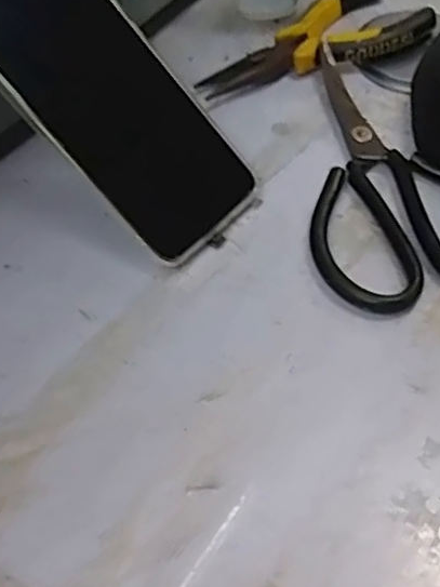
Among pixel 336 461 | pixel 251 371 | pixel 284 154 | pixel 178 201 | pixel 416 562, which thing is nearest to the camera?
pixel 416 562

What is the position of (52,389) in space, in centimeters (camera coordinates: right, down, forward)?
(-7.8, 4.6, 32.1)

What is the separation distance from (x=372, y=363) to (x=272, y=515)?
0.087m

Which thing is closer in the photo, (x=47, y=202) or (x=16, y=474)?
(x=16, y=474)

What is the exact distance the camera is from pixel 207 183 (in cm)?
35.8

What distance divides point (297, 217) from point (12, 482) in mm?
194

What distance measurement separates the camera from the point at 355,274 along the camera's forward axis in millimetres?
342

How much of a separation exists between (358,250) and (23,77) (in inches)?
7.34

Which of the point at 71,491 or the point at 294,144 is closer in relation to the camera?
the point at 71,491

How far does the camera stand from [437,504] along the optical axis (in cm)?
27.0

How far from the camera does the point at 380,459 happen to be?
11.13 inches

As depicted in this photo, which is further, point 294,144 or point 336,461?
point 294,144

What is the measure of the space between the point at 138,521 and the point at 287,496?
6.3 centimetres

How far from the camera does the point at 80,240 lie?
1.207 feet

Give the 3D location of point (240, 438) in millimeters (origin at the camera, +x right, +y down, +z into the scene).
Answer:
(9, 65, 296)

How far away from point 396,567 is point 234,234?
18.9 centimetres

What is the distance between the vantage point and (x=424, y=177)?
1.213 feet

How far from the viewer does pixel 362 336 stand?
32.1cm

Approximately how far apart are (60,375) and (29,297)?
0.050m

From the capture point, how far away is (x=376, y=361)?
1.023ft

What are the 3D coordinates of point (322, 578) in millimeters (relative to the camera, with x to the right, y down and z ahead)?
(41, 115, 259)

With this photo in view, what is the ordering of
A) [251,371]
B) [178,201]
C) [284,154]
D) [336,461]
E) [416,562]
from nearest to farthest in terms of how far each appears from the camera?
[416,562] → [336,461] → [251,371] → [178,201] → [284,154]

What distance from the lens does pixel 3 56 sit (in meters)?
0.331
